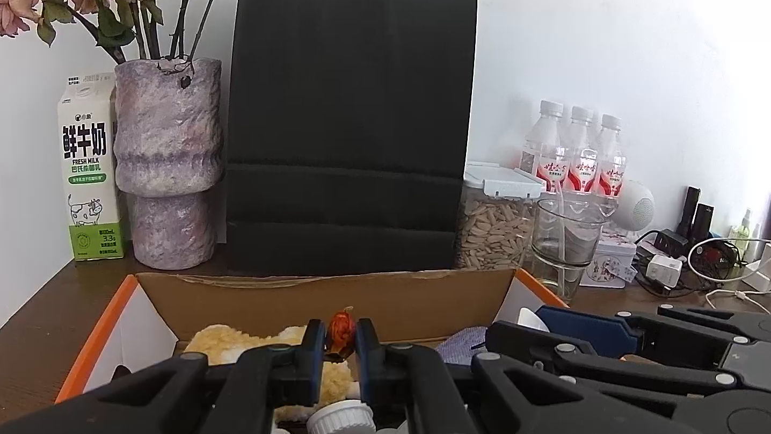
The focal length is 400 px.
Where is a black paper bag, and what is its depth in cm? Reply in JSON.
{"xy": [349, 128], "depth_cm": 39.9}
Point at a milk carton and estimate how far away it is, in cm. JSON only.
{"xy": [89, 168], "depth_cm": 40.7}
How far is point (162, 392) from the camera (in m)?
0.072
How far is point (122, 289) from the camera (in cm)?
25.2
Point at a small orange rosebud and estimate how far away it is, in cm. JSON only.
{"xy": [341, 336], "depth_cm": 14.0}
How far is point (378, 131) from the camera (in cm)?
40.0
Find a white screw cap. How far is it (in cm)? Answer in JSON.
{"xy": [341, 419], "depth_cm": 20.3}
